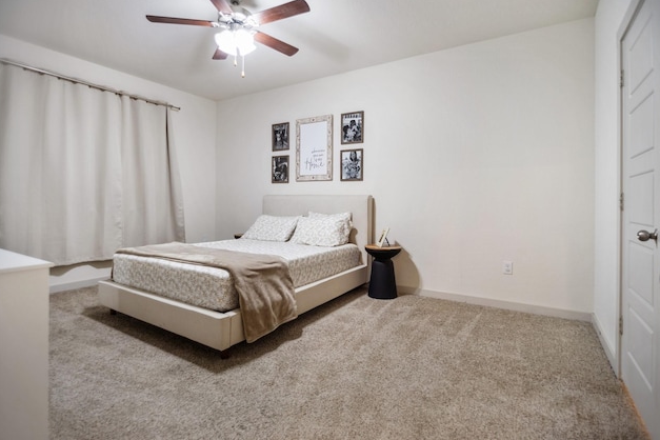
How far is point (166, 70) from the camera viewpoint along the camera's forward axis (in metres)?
3.72

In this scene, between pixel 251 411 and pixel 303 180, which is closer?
pixel 251 411

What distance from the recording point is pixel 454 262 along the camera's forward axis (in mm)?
3179

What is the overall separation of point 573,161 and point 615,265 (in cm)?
113

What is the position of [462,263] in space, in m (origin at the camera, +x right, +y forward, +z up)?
(1.34, 3.14, -0.44)

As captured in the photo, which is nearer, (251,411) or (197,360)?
(251,411)

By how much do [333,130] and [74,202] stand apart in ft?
9.87

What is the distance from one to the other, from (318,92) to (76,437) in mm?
3804

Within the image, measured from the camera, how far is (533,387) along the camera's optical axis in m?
1.67

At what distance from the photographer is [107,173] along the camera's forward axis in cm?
365

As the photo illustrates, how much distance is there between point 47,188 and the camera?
10.6 feet

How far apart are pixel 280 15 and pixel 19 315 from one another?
7.10 ft

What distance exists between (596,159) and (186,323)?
11.0 ft

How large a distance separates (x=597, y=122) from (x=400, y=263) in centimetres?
210

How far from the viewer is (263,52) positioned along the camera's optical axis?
3250 millimetres

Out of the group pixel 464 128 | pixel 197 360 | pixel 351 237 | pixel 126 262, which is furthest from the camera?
pixel 351 237

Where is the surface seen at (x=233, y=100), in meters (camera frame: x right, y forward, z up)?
(-1.49, 4.80, 1.84)

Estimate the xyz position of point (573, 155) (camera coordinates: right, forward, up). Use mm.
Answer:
(2074, 2650, 553)

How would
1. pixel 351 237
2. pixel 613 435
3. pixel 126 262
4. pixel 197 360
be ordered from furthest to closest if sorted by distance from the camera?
pixel 351 237 > pixel 126 262 > pixel 197 360 > pixel 613 435

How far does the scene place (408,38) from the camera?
2954 mm

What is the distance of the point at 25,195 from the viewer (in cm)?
310

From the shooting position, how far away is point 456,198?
3152mm
